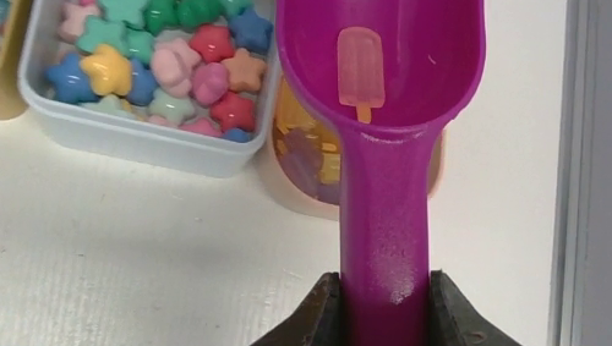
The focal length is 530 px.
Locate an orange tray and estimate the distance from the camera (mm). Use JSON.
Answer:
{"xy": [301, 157], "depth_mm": 289}

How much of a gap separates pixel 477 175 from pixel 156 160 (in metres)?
0.204

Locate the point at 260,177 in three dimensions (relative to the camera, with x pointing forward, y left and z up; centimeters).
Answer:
(30.7, 2.4, -0.3)

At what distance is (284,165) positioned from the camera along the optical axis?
0.920 ft

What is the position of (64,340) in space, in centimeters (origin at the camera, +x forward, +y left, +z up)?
(26.4, 11.3, -8.0)

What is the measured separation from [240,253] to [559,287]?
9.36 inches

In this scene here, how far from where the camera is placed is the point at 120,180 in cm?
28.8

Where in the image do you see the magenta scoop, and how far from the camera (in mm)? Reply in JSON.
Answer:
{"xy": [386, 59], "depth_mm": 151}

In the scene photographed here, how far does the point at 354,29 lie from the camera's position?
15.1cm

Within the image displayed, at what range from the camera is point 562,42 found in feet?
1.311

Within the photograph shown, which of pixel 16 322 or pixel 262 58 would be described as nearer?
pixel 16 322

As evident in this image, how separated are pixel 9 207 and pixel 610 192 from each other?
40.5cm

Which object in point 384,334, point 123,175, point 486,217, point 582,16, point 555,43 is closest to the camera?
point 384,334

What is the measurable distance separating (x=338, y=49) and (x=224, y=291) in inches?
7.00

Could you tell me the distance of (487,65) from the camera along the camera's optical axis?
0.371m

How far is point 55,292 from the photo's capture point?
268 mm

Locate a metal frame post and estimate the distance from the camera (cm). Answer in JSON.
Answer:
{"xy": [564, 144], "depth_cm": 38.5}

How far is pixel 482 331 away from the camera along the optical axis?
94 millimetres

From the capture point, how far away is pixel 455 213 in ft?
1.113

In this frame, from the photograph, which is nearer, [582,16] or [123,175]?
[123,175]
